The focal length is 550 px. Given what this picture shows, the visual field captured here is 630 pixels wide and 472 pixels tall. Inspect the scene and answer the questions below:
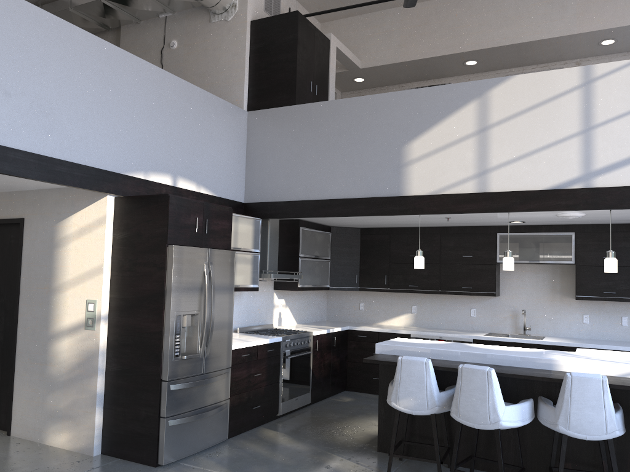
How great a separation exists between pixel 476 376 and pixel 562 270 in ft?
12.1

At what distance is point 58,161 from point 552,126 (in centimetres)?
421

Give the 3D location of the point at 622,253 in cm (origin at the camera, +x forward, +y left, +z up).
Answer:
(636, -358, -11)

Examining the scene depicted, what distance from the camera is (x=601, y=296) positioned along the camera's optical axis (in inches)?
253

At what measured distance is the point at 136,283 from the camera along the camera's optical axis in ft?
14.9

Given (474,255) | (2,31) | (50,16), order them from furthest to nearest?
(474,255), (50,16), (2,31)

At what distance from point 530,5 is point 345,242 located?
3.88m

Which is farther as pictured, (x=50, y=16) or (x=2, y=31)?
(x=50, y=16)

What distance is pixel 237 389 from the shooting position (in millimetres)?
5201

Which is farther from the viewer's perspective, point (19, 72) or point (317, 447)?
point (317, 447)

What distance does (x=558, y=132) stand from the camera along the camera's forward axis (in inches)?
194

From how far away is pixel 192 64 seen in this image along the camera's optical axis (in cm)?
692

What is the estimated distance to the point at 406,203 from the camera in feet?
18.0

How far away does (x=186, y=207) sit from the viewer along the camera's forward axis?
462 centimetres

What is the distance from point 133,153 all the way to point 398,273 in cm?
407

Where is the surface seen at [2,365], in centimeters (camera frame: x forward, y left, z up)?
(525, 300, -117)

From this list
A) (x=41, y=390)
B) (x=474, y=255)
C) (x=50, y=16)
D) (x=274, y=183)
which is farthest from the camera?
(x=474, y=255)

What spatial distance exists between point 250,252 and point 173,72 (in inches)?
111

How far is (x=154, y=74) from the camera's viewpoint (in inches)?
202

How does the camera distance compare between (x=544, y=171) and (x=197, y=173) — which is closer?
(x=544, y=171)

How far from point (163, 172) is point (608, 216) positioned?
15.2 feet

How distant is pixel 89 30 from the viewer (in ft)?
25.2

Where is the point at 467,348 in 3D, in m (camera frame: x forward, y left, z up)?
(4.81, -1.34, -0.92)
